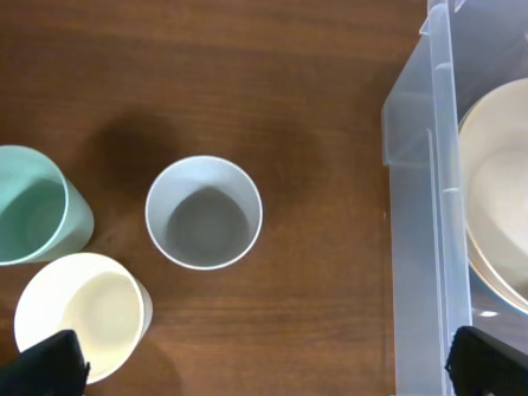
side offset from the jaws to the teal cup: 204 mm to the left
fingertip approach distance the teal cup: 205 mm
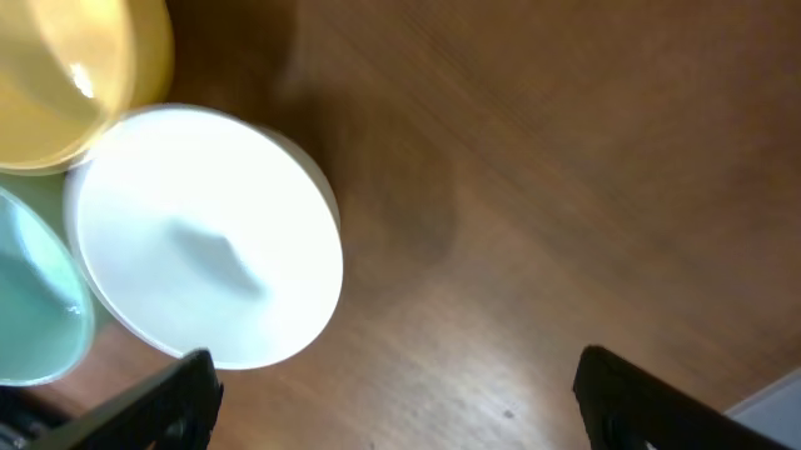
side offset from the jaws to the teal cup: 214 mm to the left
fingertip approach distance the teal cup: 127 mm
